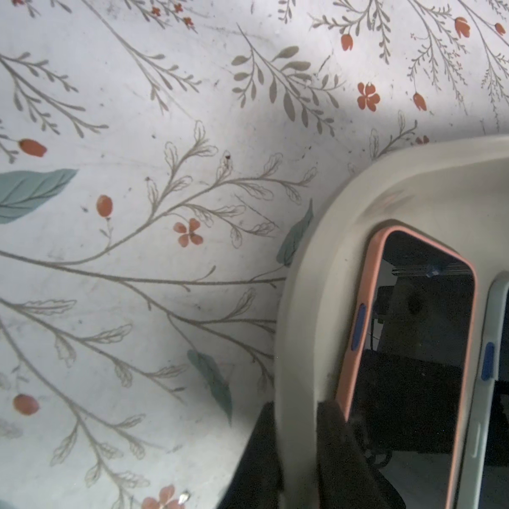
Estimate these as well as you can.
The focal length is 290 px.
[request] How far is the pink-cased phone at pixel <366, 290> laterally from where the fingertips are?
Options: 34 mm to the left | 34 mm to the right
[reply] 34 mm to the right
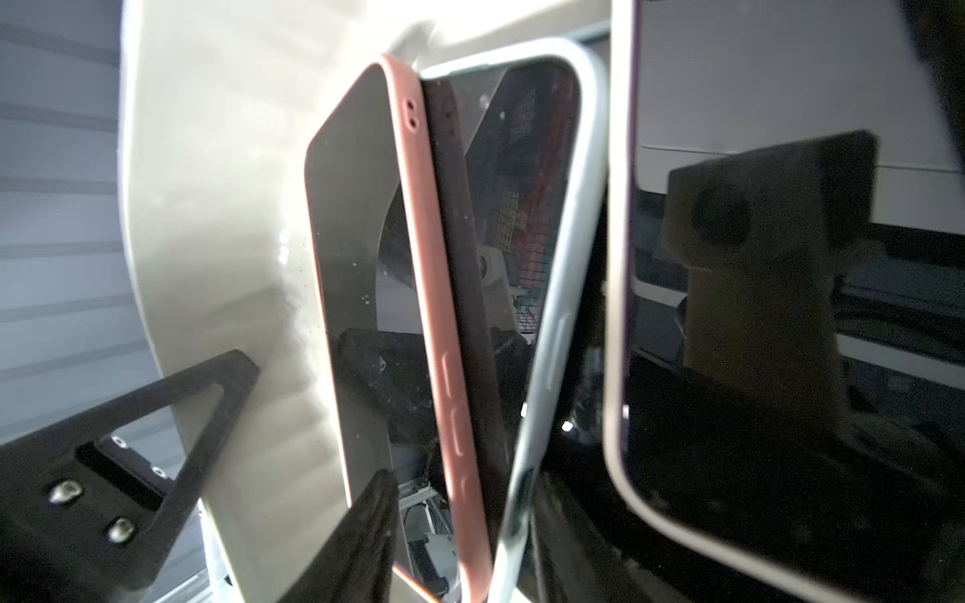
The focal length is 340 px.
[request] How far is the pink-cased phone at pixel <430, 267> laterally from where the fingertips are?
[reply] 11 mm to the left
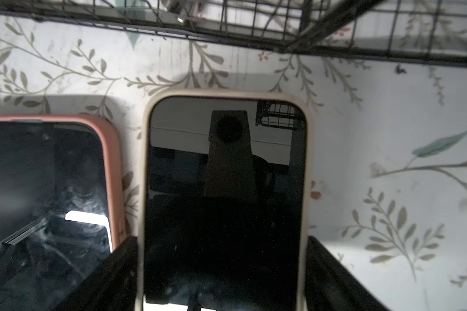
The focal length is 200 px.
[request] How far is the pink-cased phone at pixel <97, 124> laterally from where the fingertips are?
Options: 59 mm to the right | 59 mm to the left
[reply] 59 mm to the left
